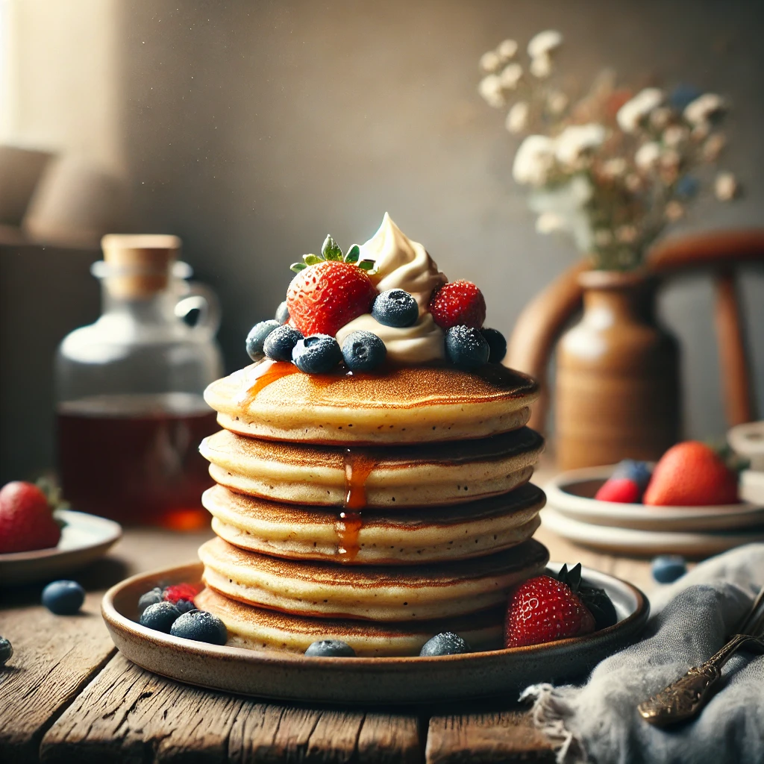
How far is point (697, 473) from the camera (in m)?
0.912
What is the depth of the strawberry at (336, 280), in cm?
70.5
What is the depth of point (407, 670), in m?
0.652
